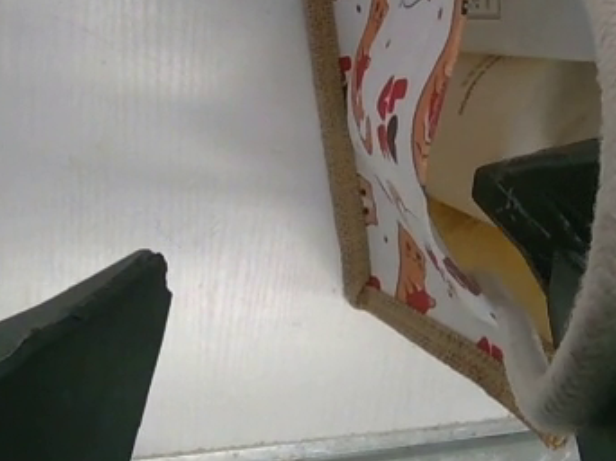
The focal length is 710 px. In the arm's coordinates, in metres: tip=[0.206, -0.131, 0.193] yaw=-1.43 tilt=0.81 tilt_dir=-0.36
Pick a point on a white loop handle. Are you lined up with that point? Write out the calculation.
White loop handle: pixel (561, 393)
Going straight down, the gripper lands at: (179, 148)
Error right in the picture ~ 0.013 m
Error up in the picture ~ -0.011 m
Picture right, in the arm's axes = (cos(yaw), sin(yaw)) = (cos(-1.43), sin(-1.43)) = (0.140, -0.990)
Picture up, in the arm's axes = (-sin(yaw), cos(yaw)) = (0.990, 0.140)
Move = error right * picture right + error up * picture up = 0.013 * (0.140, -0.990) + (-0.011) * (0.990, 0.140) = (-0.009, -0.014) m
Goal = tip + move = (0.206, -0.131) + (-0.009, -0.014) = (0.197, -0.145) m
Distance to move = sqrt((-0.009)**2 + (-0.014)**2) = 0.017 m
Lined up (within 0.02 m)? 0.017 < 0.02, so yes
